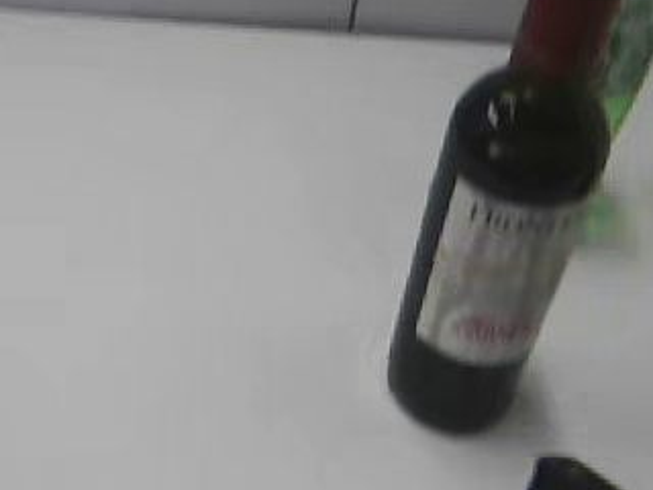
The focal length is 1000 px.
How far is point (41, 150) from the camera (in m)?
0.626
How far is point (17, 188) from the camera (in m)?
0.595
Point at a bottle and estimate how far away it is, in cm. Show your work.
Location: (525, 152)
Edge pixels: (448, 133), (595, 183)
Size in pixels = √((595 − 448)² + (183 − 133)²) = 155 px
Real size ≈ 5.6 cm
Distance from the camera = focal length × real size / size in pixels = 1000 × 5.6 / 155 = 36.1 cm
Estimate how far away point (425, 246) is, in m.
0.420
